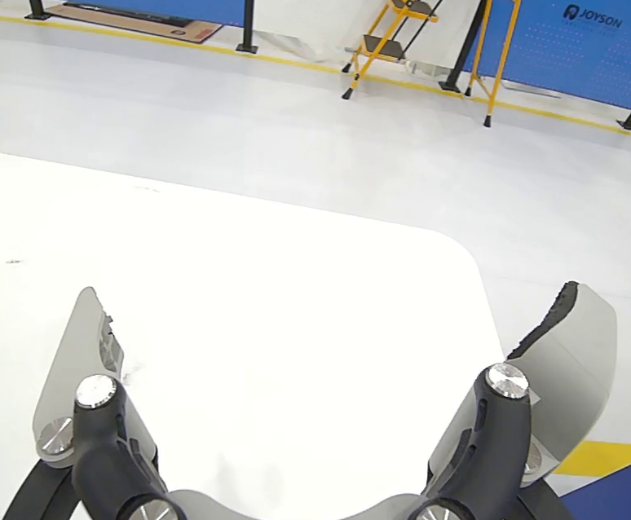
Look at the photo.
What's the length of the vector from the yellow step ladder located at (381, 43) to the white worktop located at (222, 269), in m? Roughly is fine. About 2.1 m, straight-line.
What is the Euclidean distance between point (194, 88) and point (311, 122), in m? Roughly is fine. Around 0.7 m, point to point.
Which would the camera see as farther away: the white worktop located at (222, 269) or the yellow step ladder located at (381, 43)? The yellow step ladder, it's more distant.
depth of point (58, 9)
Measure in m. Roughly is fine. 2.4 m, roughly.
